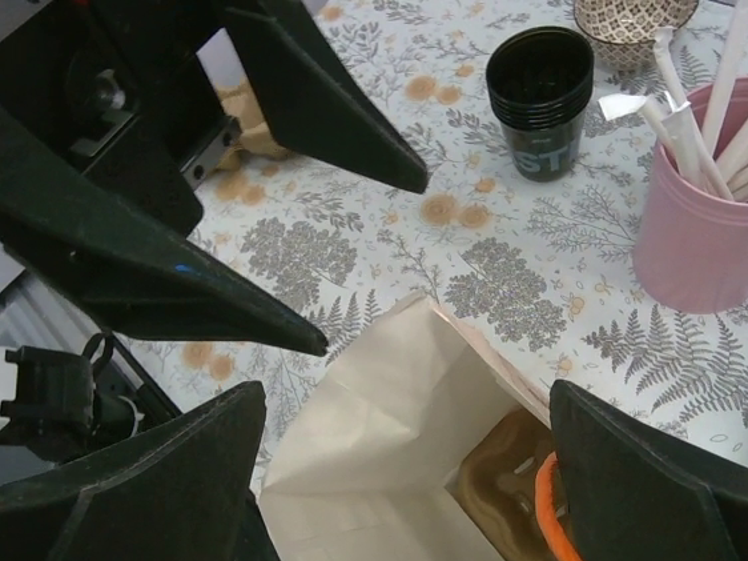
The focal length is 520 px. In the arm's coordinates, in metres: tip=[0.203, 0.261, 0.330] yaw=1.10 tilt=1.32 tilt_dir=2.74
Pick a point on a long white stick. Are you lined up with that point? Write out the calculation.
Long white stick: pixel (722, 87)
Spot straight below the gripper: (512, 501)
Gap right in the picture ≈ 0.170 m
Gap up in the picture ≈ 0.240 m
Picture right, in the arm's axes = (cos(yaw), sin(yaw)) = (cos(1.10), sin(1.10)) = (0.454, 0.891)
Picture up, in the arm's axes = (-sin(yaw), cos(yaw)) = (-0.891, 0.454)
Move = gap right × picture right + gap up × picture up = 0.170 × (0.454, 0.891) + 0.240 × (-0.891, 0.454) = (-0.137, 0.260) m
Target = tip + move = (0.203, 0.261) + (-0.137, 0.260) = (0.066, 0.521) m
Length of the move = √((-0.137)² + 0.260²) = 0.294 m
Lined up (within 0.02 m)? 0.294 ≥ 0.02, so no
